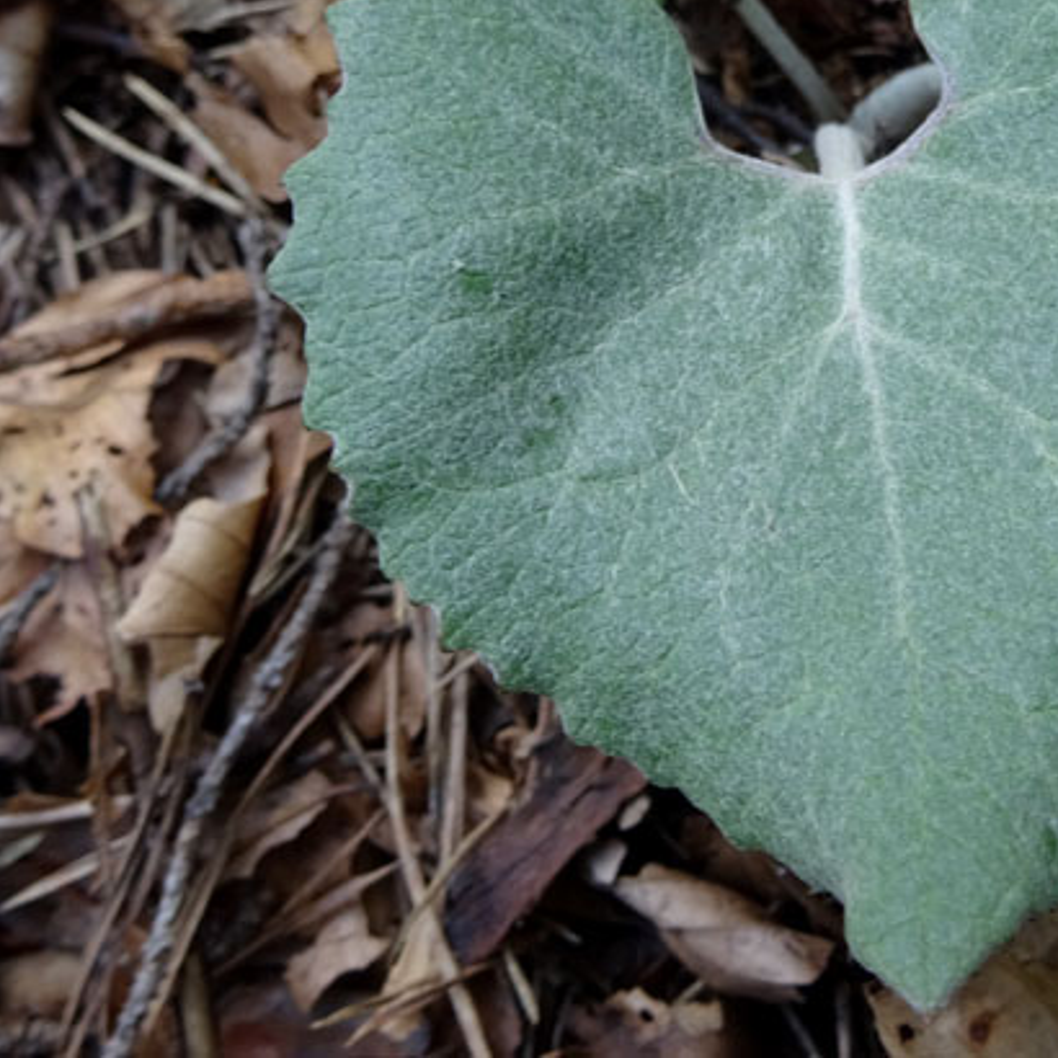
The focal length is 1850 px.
Query: Camera-wise, the curled dry leaf @ x=70, y=427 or the large heart-shaped leaf @ x=883, y=378, which is closer? Tell me briefly.
Result: The large heart-shaped leaf.
Query: Camera-wise, point x=545, y=205 or the dried brown leaf @ x=197, y=581, which is closer? Tell me briefly.
Result: Point x=545, y=205.
Query: Range to point x=365, y=192 in millimeters? Tell me briefly.
Result: About 176 mm from the camera.
Query: what is distance of point x=765, y=380 to the camera
Answer in millimeters. Tell me briefly.
Result: 181 mm.
Query: What's the distance to point x=491, y=499 from the camera position in millimeters? Tell me briefly.
Result: 173 mm.
Query: Between the curled dry leaf @ x=70, y=427 and the dried brown leaf @ x=197, y=581, what's the distance in millimeters? Tell me briefly.
Result: ~32 mm
Query: How far is point x=365, y=192 to the large heart-shaped leaf @ x=883, y=378 in millimeters? Tell me briefly.
Result: About 53 mm.
